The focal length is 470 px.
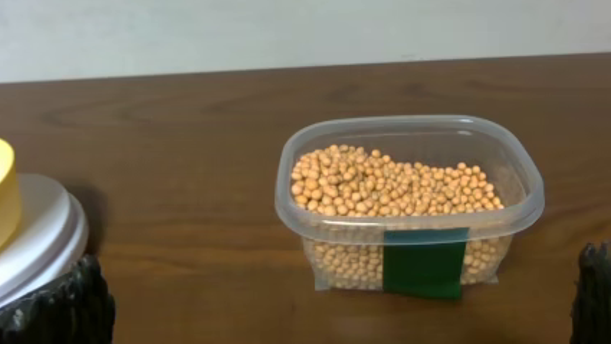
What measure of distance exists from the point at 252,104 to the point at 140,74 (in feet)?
0.612

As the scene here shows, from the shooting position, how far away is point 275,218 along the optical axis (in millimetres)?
369

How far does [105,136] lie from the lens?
1.648 ft

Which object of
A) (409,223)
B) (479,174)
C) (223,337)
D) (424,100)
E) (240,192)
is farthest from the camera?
(424,100)

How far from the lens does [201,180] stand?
422 millimetres

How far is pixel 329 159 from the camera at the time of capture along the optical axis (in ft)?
1.038

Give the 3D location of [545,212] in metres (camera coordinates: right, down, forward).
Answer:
(0.180, 0.030, 0.340)

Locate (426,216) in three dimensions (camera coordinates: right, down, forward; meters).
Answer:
(0.066, 0.024, 0.252)

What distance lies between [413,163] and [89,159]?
31.6cm

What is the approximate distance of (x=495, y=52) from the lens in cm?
58.5

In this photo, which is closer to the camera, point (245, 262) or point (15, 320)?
point (15, 320)

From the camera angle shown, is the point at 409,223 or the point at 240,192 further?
the point at 240,192

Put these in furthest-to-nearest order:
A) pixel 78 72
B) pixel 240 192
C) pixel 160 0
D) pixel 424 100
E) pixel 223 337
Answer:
pixel 78 72, pixel 160 0, pixel 424 100, pixel 240 192, pixel 223 337

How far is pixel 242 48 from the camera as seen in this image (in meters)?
0.593

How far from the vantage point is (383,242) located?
253mm

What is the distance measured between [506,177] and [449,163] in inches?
1.78

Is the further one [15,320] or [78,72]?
[78,72]

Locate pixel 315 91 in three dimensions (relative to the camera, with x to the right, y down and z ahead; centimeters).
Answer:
(1.3, -9.5, 54.6)

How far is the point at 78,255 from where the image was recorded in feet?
1.096

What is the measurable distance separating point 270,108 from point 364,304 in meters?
0.284

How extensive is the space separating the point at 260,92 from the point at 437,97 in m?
0.206

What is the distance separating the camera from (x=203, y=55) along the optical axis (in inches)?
23.61

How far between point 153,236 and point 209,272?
0.215 ft
